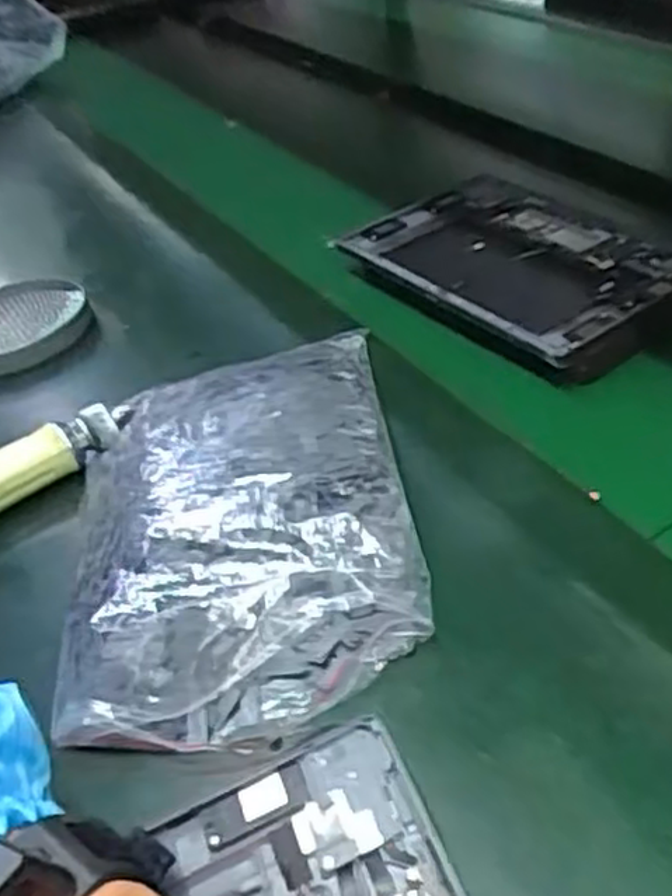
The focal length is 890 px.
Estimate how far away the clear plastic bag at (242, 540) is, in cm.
48.8
